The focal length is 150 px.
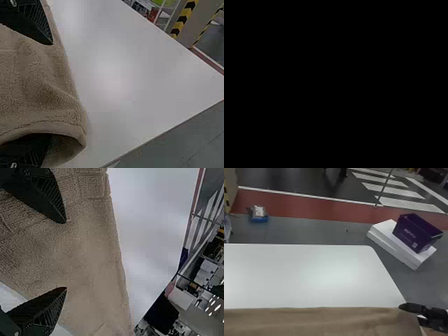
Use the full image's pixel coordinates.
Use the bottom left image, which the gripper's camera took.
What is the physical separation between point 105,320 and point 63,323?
160 millimetres

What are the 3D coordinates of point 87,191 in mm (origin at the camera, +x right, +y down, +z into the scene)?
(-31, -77, 196)

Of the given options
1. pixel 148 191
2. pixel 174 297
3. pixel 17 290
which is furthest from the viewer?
pixel 174 297

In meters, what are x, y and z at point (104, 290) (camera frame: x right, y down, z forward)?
(-0.017, 0.088, 0.346)

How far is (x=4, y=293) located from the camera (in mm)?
179

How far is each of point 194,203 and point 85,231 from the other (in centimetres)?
345.2

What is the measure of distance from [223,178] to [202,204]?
1087 mm

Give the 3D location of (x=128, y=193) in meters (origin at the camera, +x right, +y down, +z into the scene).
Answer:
(0.028, -0.098, 0.252)

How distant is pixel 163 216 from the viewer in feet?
1.29

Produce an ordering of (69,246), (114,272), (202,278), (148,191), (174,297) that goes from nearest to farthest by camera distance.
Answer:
1. (69,246)
2. (148,191)
3. (114,272)
4. (174,297)
5. (202,278)

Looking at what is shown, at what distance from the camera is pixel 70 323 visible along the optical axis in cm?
31.3

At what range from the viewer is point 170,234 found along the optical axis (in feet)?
1.64

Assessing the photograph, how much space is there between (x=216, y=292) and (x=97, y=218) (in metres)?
5.53

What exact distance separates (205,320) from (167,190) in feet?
24.22

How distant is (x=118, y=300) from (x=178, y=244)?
38.1 cm

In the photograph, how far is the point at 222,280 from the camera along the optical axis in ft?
24.51

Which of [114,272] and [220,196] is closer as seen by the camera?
[114,272]

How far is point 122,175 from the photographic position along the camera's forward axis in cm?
22.4

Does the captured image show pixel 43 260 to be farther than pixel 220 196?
No

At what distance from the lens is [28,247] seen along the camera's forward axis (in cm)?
17.8

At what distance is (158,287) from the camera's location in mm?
737

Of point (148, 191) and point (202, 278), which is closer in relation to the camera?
point (148, 191)

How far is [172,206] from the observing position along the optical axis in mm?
399
